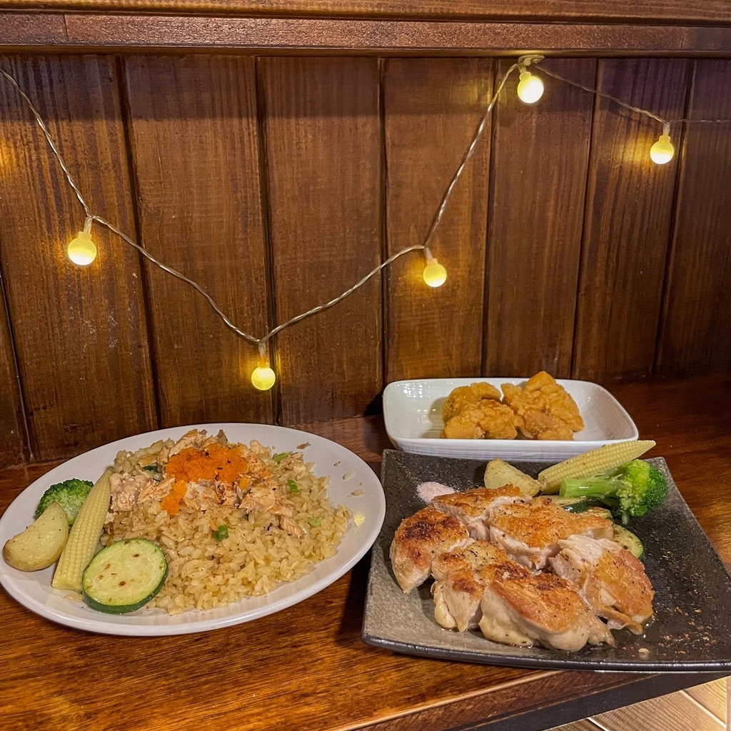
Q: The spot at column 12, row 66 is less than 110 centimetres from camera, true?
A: Yes
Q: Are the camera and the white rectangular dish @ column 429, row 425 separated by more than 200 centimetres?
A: No
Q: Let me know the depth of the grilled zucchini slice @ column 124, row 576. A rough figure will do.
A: 67 centimetres
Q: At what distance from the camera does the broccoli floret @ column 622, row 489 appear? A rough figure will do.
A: 75 centimetres
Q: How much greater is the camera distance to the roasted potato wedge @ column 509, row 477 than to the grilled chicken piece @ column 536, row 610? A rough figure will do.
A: 15 centimetres
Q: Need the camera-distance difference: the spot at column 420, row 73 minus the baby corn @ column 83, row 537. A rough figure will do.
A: 11 centimetres
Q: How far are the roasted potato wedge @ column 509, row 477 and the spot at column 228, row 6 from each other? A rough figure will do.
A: 37 centimetres
